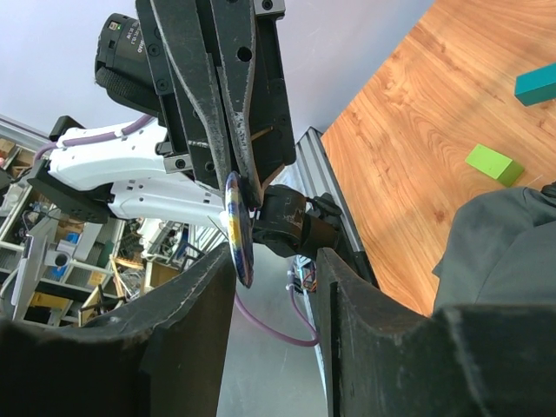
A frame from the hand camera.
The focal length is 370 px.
(1) Which one are the fingertips closer to: the garment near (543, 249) or the teal block near (550, 82)?
Solution: the garment
